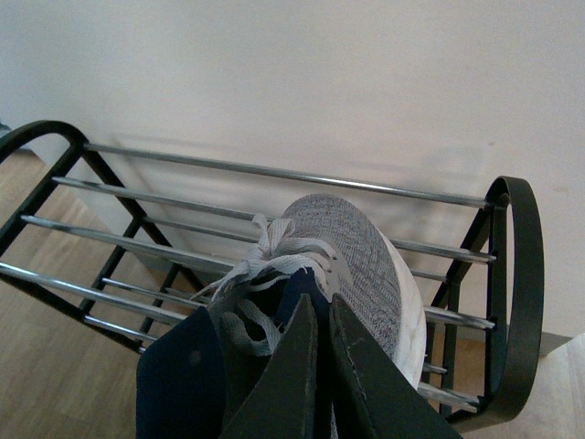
Along the camera's viewing axis, the shoe rack at (274, 174) is 38.9 cm out.
The straight-line distance between the spot at pixel (529, 159) and the shoe rack at (274, 174) is 24.7 cm.
Between the spot at pixel (279, 51) and the spot at pixel (58, 111), the lens is nearest to the spot at pixel (279, 51).
The Euclidean distance from the spot at pixel (146, 212) to the spot at pixel (58, 111) measures 22.6 cm.
Comparing how far the spot at pixel (394, 51) and the spot at pixel (529, 159) are from the camera, the farther is the spot at pixel (529, 159).
Given the spot at pixel (518, 136) and the spot at pixel (40, 125), the farther one from the lens is the spot at pixel (40, 125).
As far as I can tell, the spot at pixel (146, 212) is 65.9 cm from the camera.
